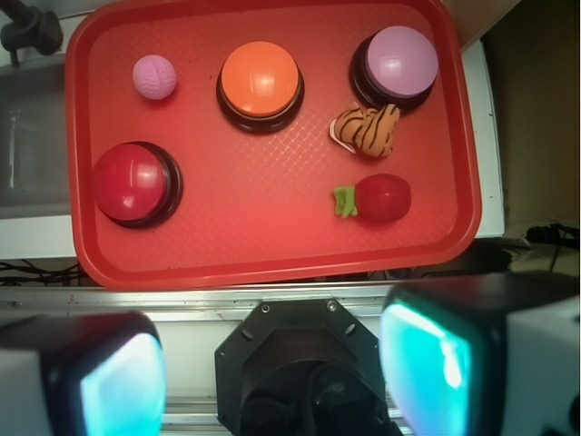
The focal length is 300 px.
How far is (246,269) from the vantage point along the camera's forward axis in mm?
293

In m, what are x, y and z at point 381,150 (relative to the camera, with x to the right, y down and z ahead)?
(0.098, -0.067, 0.276)

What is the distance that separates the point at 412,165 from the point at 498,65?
0.158 metres

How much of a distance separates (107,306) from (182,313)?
79 mm

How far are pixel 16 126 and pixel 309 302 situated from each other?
0.365 metres

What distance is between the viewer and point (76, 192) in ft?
0.949

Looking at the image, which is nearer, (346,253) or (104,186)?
(104,186)

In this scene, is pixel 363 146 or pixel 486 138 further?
pixel 486 138

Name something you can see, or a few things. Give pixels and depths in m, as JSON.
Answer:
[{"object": "pink button", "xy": [397, 63], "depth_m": 0.274}, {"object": "red tray", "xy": [272, 240], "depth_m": 0.302}, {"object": "orange button", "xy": [260, 84], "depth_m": 0.270}, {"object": "small fuzzy red toy fruit", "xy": [383, 199], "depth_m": 0.267}, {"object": "red button", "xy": [132, 182], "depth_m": 0.266}, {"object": "orange tiger plush", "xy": [369, 129], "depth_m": 0.270}]

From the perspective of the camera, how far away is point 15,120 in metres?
0.304

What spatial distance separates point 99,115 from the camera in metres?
0.302

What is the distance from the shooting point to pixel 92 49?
304mm

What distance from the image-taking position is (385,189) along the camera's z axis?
0.876 ft

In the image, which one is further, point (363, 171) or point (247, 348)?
point (363, 171)

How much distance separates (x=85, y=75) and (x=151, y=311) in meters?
0.256

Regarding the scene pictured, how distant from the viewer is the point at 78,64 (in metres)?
0.295

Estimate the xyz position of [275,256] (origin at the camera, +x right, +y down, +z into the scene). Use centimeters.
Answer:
(0.0, 3.4, 30.2)

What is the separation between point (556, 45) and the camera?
238mm
